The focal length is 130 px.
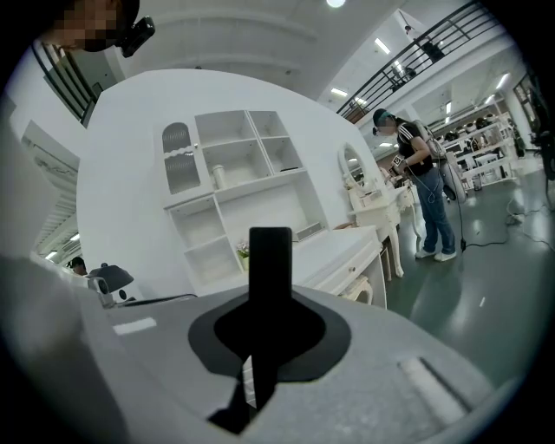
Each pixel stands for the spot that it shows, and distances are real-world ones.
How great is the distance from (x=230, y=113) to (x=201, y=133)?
28.4 cm

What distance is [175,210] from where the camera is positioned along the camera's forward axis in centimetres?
62.8

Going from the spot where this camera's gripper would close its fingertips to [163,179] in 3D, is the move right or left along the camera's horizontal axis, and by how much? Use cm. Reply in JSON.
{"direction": "left", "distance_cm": 62.9}

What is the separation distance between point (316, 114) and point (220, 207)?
179.5 centimetres

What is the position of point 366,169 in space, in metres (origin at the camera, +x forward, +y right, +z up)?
(1.571, 1.281, 0.714)

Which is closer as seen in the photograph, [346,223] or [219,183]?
[219,183]

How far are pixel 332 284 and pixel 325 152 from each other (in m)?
1.46

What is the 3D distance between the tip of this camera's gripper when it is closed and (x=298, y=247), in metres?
0.78

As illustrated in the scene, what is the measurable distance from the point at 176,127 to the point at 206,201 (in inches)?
23.15

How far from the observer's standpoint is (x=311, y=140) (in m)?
1.36

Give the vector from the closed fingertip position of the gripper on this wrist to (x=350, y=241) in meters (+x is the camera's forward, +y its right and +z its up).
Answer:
(0.489, 0.380, -0.054)

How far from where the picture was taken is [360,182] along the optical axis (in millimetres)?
1562

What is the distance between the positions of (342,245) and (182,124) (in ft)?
4.05

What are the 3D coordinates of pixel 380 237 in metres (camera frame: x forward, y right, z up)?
(1.602, 1.517, -0.251)

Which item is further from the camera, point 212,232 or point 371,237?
point 212,232

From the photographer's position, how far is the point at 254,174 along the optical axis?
104.8 cm

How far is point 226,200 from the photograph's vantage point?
95.8 cm

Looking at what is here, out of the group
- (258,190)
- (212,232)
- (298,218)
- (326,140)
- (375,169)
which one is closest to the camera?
(212,232)

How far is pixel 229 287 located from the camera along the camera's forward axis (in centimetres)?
59.9

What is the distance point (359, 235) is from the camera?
0.62m

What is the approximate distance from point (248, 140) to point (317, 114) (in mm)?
1398

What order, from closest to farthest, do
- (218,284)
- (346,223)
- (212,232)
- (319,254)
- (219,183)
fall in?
(319,254) < (218,284) < (219,183) < (212,232) < (346,223)

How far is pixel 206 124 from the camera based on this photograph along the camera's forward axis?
2.666ft

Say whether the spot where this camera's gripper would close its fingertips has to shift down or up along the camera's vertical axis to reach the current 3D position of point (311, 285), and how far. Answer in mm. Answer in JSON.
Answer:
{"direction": "down", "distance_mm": 192}

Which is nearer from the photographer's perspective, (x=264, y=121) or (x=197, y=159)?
(x=197, y=159)

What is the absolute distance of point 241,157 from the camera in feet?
3.28

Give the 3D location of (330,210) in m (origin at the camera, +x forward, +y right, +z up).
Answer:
(1.289, 0.567, 0.100)
